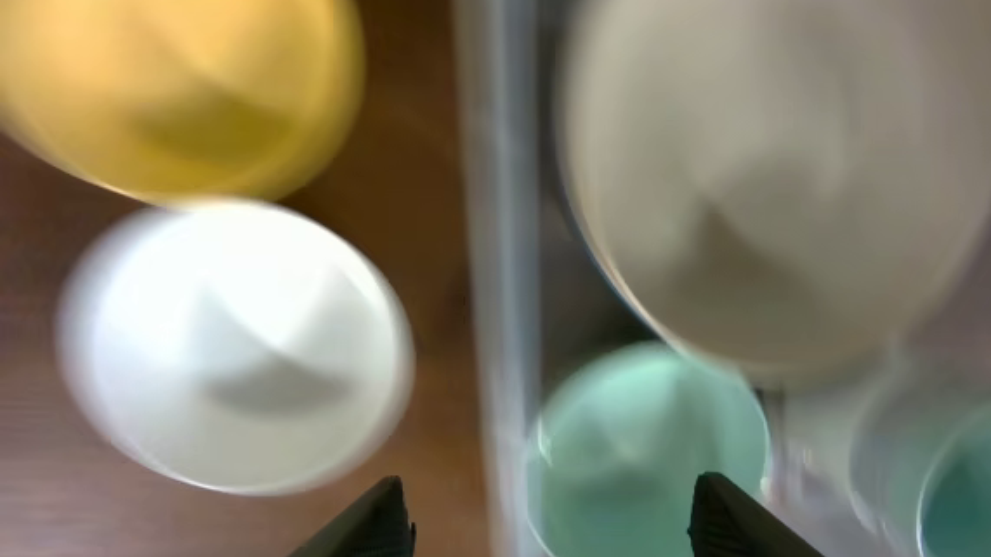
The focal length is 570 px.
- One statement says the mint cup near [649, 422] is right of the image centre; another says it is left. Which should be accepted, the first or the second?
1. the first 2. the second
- 1.
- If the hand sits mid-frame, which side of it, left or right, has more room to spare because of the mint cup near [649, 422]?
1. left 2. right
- 1.
